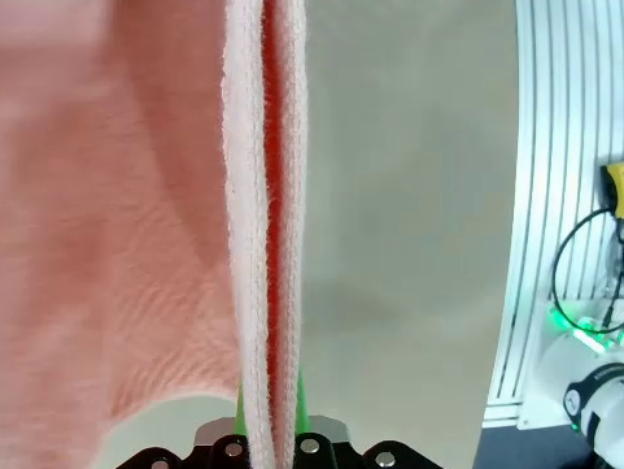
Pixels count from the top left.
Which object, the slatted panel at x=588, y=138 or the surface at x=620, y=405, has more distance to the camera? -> slatted panel at x=588, y=138
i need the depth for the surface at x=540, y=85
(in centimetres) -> 62.1
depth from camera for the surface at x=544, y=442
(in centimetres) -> 174.5
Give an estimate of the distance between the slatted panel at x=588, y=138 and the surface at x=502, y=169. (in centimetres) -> 27.4
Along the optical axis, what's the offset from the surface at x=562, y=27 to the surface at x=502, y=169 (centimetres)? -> -10.3
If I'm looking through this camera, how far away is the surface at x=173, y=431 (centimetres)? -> 55.4
